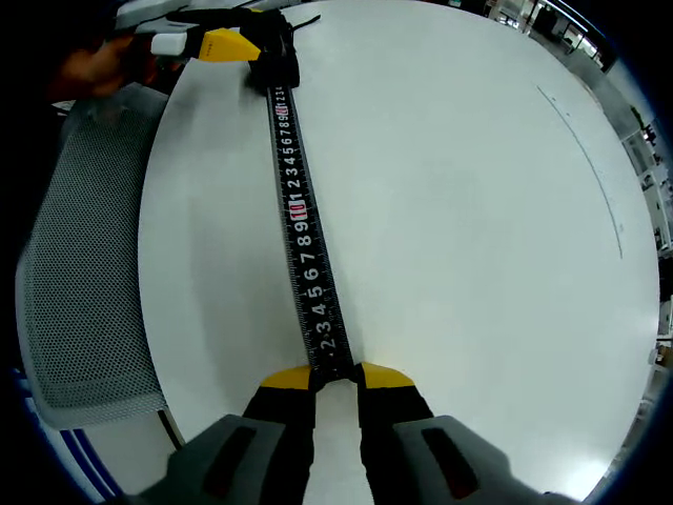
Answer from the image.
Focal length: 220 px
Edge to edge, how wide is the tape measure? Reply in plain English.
I'd say 0.022 meters.
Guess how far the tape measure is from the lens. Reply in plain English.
The depth is 0.119 meters.
